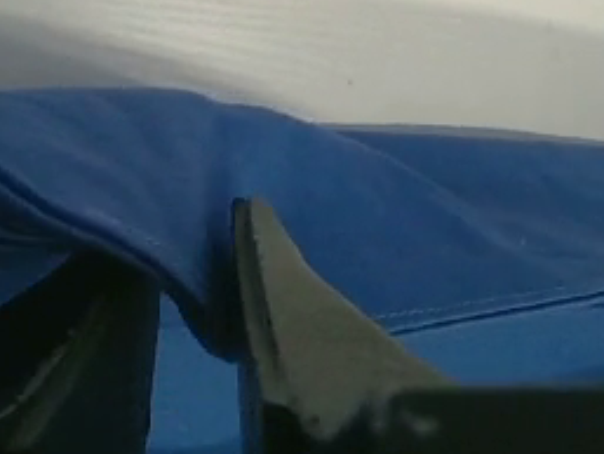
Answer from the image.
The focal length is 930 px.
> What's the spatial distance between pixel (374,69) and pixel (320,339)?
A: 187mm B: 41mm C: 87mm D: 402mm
A: 187mm
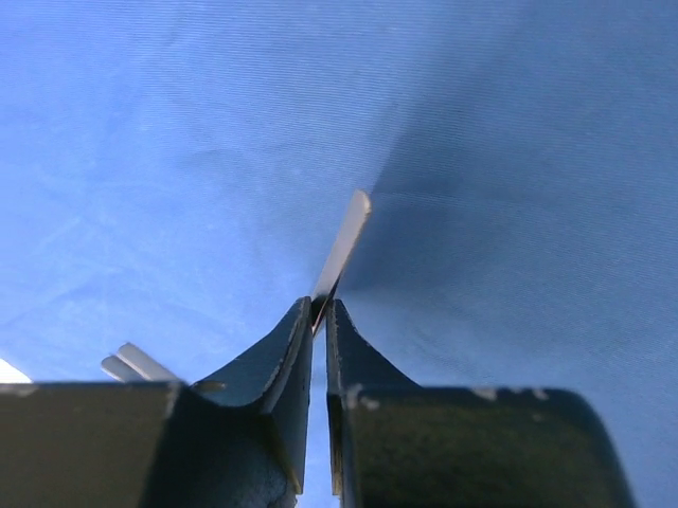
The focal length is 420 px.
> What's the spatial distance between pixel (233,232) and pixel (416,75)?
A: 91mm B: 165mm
A: 91mm
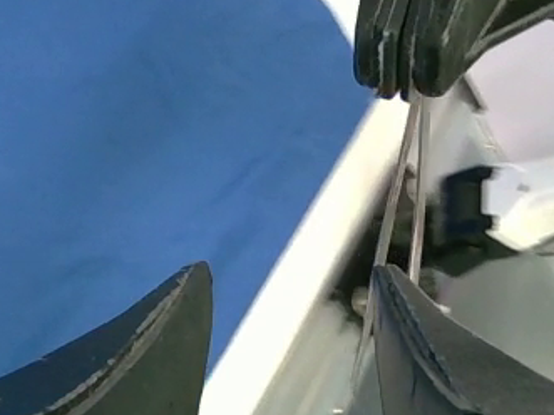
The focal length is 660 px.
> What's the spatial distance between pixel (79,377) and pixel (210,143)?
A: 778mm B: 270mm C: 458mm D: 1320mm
C: 458mm
